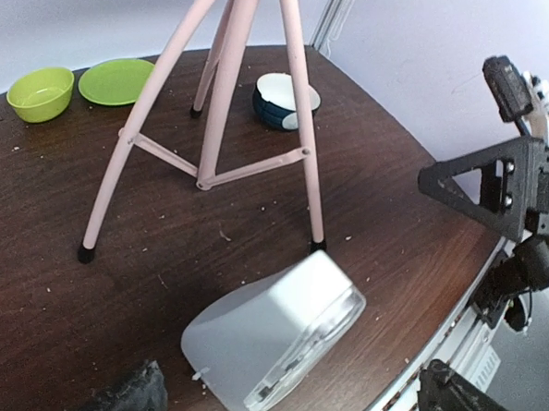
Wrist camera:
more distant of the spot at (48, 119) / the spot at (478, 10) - the spot at (478, 10)
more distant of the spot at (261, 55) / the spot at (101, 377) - the spot at (261, 55)
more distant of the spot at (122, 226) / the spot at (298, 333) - the spot at (122, 226)
